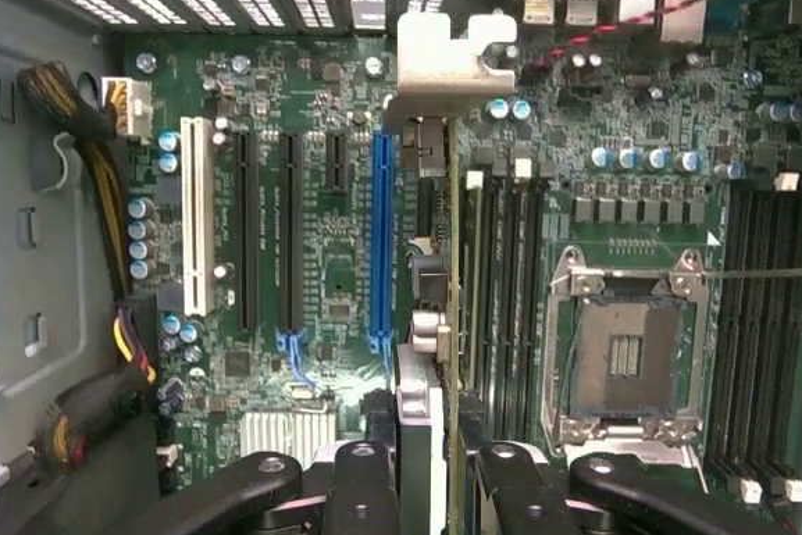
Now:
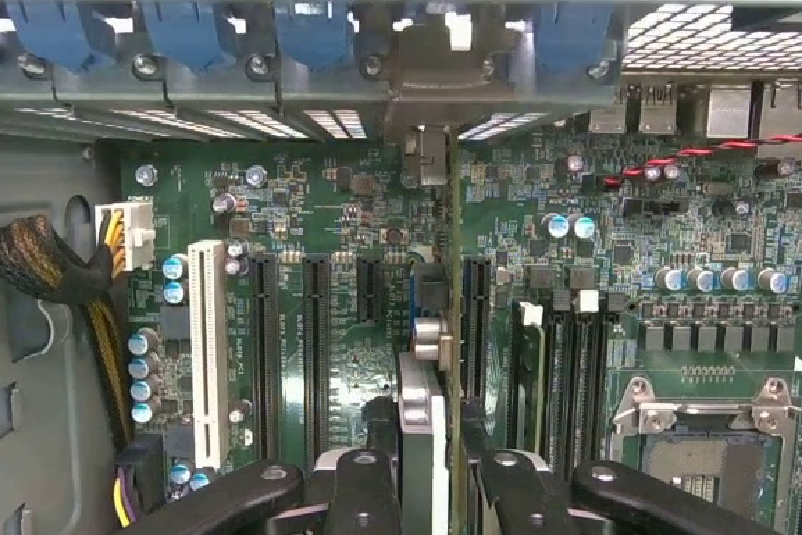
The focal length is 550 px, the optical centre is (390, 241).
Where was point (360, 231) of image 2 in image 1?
[330, 114]
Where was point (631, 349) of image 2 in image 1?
[565, 223]
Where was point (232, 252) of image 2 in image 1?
[219, 124]
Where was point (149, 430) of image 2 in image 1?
[145, 289]
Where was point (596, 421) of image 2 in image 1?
[534, 284]
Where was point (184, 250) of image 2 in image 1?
[177, 126]
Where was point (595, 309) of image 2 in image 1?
[528, 175]
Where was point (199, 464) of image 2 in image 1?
[188, 312]
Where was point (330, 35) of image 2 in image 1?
out of view
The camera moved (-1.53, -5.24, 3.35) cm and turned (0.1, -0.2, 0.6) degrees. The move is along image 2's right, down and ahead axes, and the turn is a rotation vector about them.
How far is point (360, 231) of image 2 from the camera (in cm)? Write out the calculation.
Same point in image 1: (330, 114)
Lens distortion: small
Without the rotation = (330, 114) rotated by (-0.1, 0.2, -0.6) degrees = (331, 116)
Disparity in y = 116 - 231 = -115 px
Pixels from centre = 116 - 241 = -125 px
Depth = (focal length · move down - pixels from centre · move ahead) / disparity = (550 · (-5.24) - (-125) · 3.35) / (-115) = (-2882 - (-418.75)) / (-115) = -2463.25 / (-115) = 21.4 cm
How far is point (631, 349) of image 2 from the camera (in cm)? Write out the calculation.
Same point in image 1: (565, 223)
Lens distortion: small
Without the rotation = (565, 223) rotated by (-0.1, 0.2, -0.6) degrees = (567, 222)
Disparity in y = 222 - 349 = -127 px
Pixels from centre = 222 - 241 = -19 px
Depth = (focal length · move down - pixels from centre · move ahead) / disparity = (550 · (-5.24) - (-19) · 3.35) / (-127) = (-2882 - (-63.65)) / (-127) = -2818.35 / (-127) = 22.2 cm
